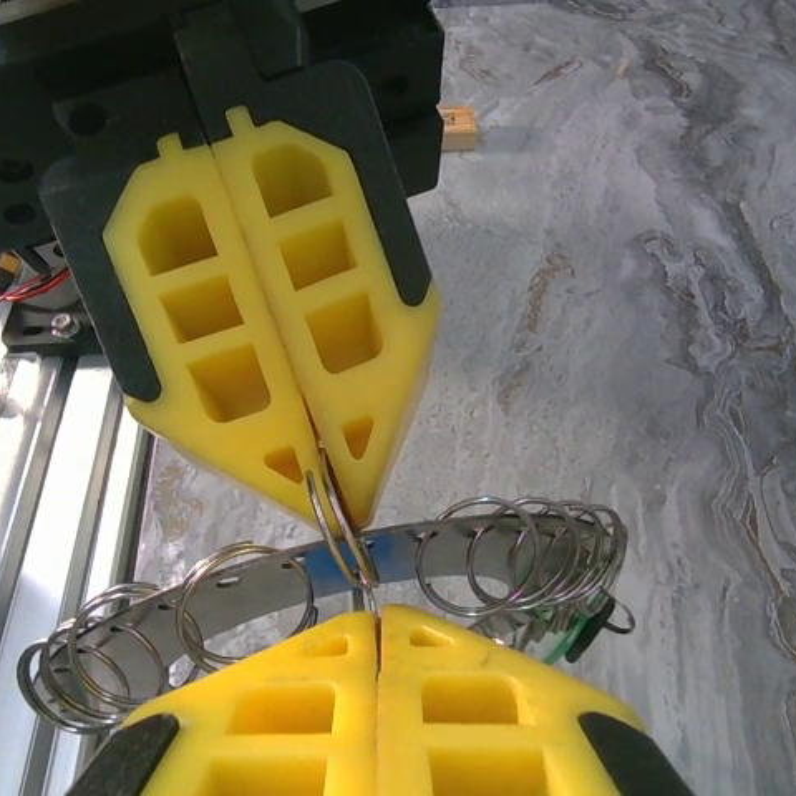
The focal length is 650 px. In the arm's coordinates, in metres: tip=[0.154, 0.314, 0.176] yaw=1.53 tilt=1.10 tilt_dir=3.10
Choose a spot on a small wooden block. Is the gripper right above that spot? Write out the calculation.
Small wooden block: at (461, 128)
Where the gripper would land: (377, 787)
Error right in the picture ≈ 0.061 m
Error up in the picture ≈ 0.366 m
Picture right, in the arm's axes = (cos(yaw), sin(yaw)) = (cos(1.53), sin(1.53)) = (0.041, 0.999)
Picture up, in the arm's axes = (-sin(yaw), cos(yaw)) = (-0.999, 0.041)
Move = error right × picture right + error up × picture up = 0.061 × (0.041, 0.999) + 0.366 × (-0.999, 0.041) = (-0.363, 0.076) m
Goal = tip + move = (0.154, 0.314) + (-0.363, 0.076) = (-0.209, 0.390) m
Distance to move = √((-0.363)² + 0.076²) = 0.371 m
Lined up (within 0.02 m)? 0.371 ≥ 0.02, so no
